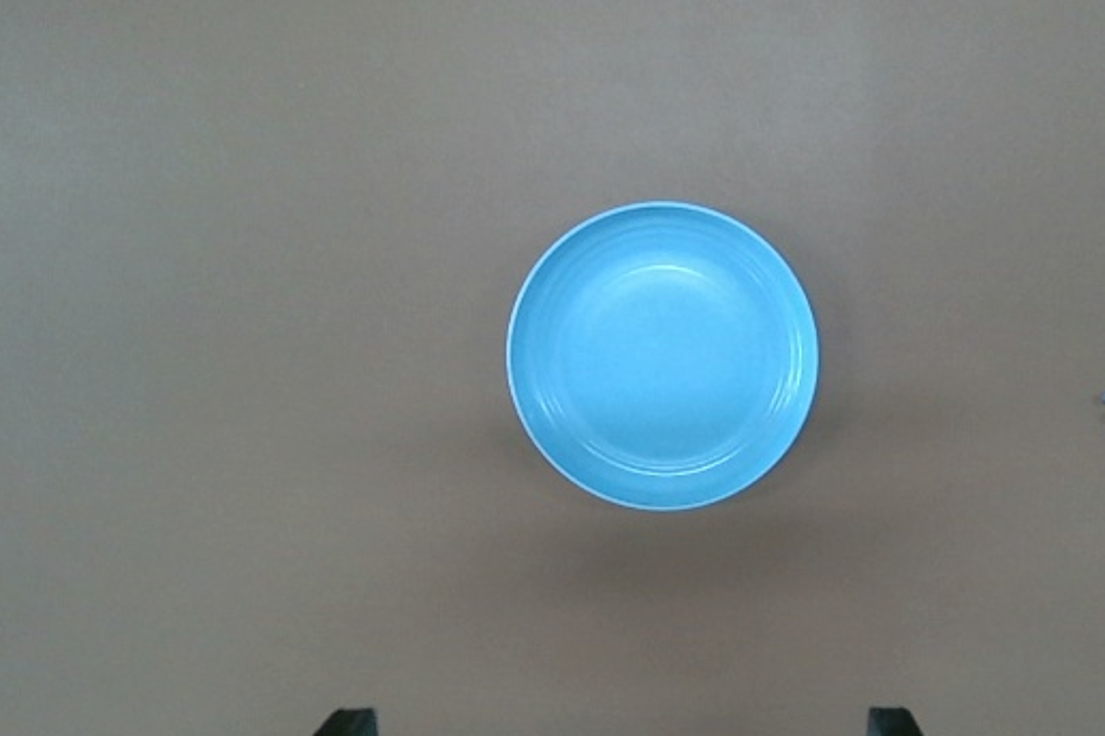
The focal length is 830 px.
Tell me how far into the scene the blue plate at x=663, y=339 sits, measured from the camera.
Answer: 542mm
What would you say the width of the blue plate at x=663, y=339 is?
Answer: 197mm
